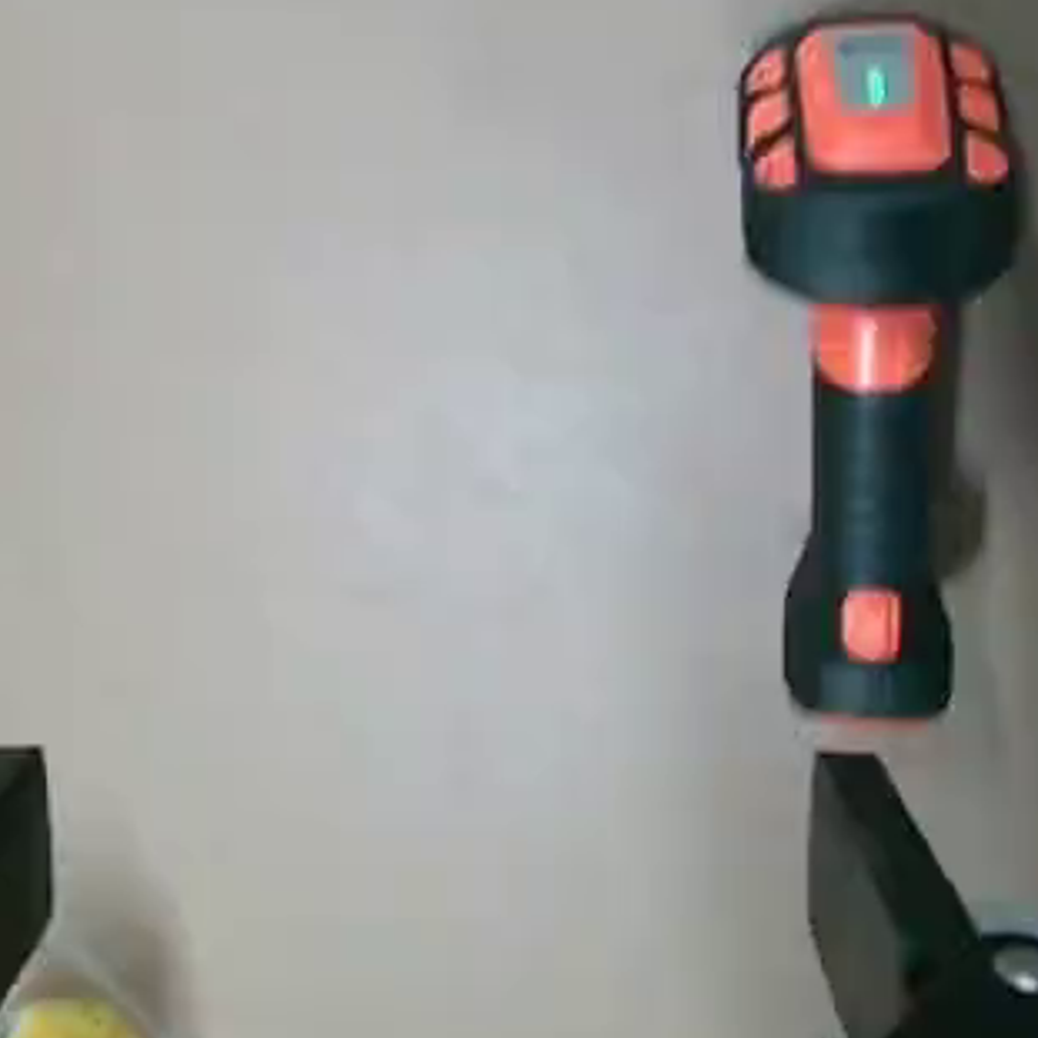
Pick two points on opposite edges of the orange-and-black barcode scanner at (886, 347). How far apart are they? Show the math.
Real size ≈ 19.5 cm
Opposite edges: (875, 19), (900, 720)
Size in pixels = √((900 - 875)² + (720 - 19)²) = 701 px
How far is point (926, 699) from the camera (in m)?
0.358
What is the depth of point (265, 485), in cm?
46.5
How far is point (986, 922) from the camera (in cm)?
45.0
